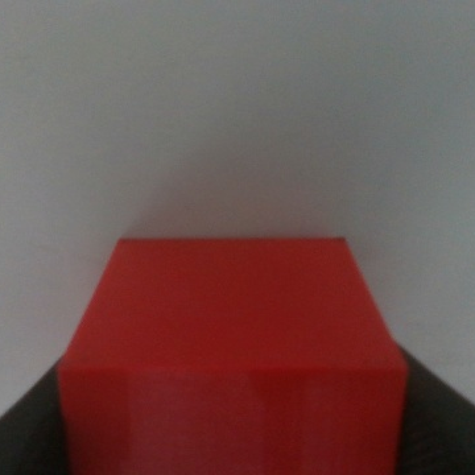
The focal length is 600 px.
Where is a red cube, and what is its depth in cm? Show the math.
Position in the image: (232, 368)
Edge pixels: (63, 356), (401, 356)
Apparent size = 401 - 63 = 338 px
Actual size ~ 5.4 cm
Depth = focal length * actual size / apparent size = 600 * 5.4 / 338 = 9.6 cm
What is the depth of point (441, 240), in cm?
14.1
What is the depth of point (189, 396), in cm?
8.9
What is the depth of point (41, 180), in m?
0.124
